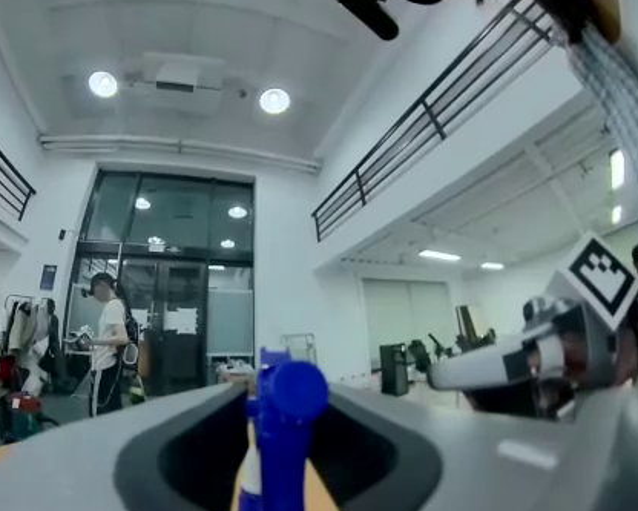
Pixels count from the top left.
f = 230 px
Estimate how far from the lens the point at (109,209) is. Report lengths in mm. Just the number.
2732
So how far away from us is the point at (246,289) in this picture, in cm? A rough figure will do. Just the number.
351
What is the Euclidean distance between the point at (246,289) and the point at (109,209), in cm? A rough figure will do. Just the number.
266
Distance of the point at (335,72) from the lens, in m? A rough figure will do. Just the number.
3.27
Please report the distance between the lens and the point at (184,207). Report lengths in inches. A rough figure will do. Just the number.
134
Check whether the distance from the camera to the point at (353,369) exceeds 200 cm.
yes
